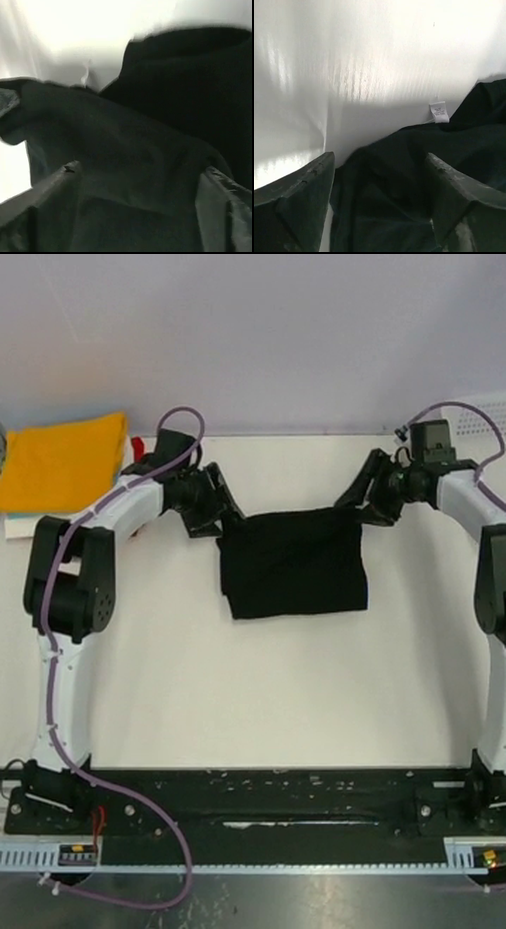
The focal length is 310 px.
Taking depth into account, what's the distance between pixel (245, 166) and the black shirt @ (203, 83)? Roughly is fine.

0.05 m

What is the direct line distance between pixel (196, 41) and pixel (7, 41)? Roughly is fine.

0.28 m

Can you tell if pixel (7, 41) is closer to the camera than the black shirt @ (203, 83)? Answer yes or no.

no

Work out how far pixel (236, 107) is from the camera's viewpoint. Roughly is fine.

0.16 m

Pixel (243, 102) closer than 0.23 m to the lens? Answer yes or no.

yes

